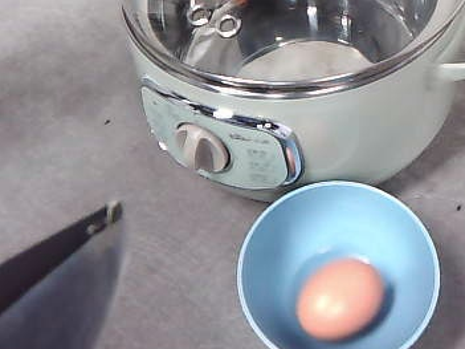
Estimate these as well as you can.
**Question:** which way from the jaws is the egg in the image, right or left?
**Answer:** right

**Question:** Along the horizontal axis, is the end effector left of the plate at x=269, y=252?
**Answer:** no

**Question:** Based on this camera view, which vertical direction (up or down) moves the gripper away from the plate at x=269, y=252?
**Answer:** up

